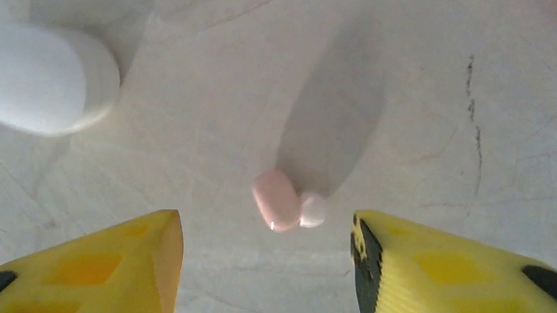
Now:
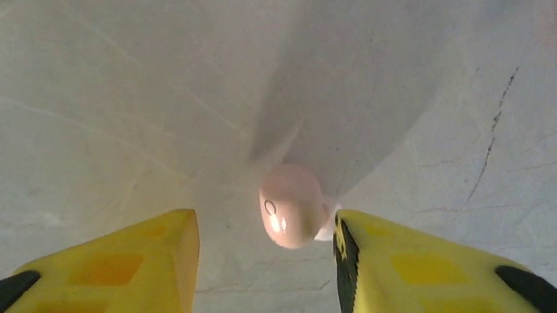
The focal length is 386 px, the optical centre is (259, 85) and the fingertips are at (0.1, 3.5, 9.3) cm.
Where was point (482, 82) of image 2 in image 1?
[434, 78]
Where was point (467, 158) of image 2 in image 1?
[452, 151]
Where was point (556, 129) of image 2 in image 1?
out of view
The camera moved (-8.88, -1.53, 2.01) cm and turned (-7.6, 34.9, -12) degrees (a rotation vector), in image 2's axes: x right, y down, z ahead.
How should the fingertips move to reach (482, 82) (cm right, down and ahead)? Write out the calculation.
In image 1: (434, 78)
Lens distortion: small
Without the rotation = (434, 78) rotated by (7.6, -34.9, 12) degrees = (192, 38)
Shift in x = 192 - 482 = -290 px
Pixels from centre = 192 - 259 = -67 px
Depth = (focal length × move right - pixels from centre × move ahead) / shift = (386 × (-8.88) - (-67) × 2.01) / (-290) = (-3427.68 - (-134.67)) / (-290) = -3293.01 / (-290) = 11.4 cm
Right of the camera = (x - centre x) × depth / focal length = (482 - 259) × 11.4 / 386 = 6.6 cm
Down from the camera = (y - centre y) × depth / focal length = (82 - 85) × 11.4 / 386 = -0.1 cm
From the fingertips = (right, down, depth) - fingertips = (6.6, -0.1, 11.4) - (0.1, 3.5, 9.3) = (6.5, -3.6, 2.1) cm
Would closing now pinch that exact spot? no
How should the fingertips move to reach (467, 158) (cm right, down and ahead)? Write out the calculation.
In image 1: (452, 151)
Lens distortion: small
Without the rotation = (452, 151) rotated by (7.6, -34.9, 12) degrees = (192, 105)
Shift in x = 192 - 467 = -275 px
Pixels from centre = 192 - 259 = -67 px
Depth = (focal length × move right - pixels from centre × move ahead) / shift = (386 × (-8.88) - (-67) × 2.01) / (-275) = (-3427.68 - (-134.67)) / (-275) = -3293.01 / (-275) = 12.0 cm
Right of the camera = (x - centre x) × depth / focal length = (467 - 259) × 12.0 / 386 = 6.5 cm
Down from the camera = (y - centre y) × depth / focal length = (158 - 85) × 12.0 / 386 = 2.3 cm
From the fingertips = (right, down, depth) - fingertips = (6.5, 2.3, 12.0) - (0.1, 3.5, 9.3) = (6.4, -1.2, 2.7) cm
Would closing now pinch that exact spot? no
